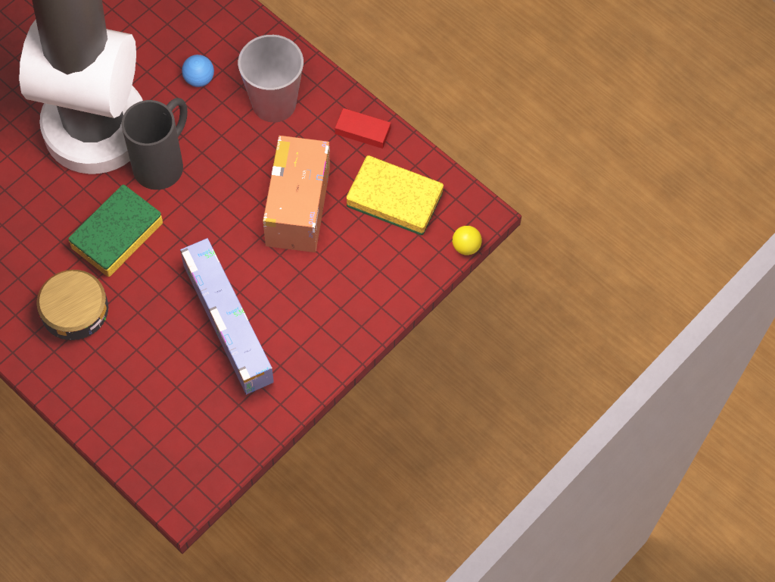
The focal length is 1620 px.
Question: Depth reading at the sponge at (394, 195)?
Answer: 2.09 m

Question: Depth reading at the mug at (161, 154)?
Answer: 2.04 m

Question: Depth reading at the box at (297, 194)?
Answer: 2.04 m

